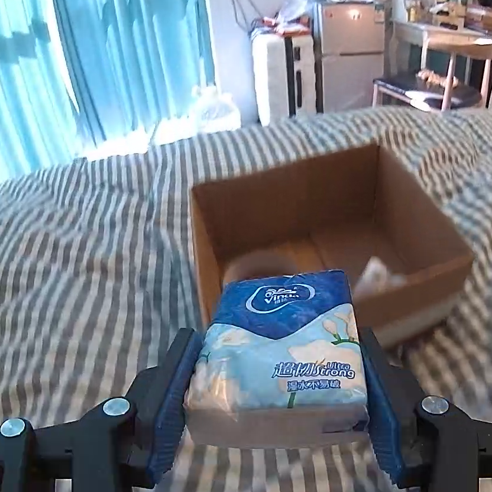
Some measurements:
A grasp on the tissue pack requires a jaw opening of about 4.8 centimetres.
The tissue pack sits 9.2 centimetres from the camera.
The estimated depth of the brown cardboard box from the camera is 42.5 centimetres.
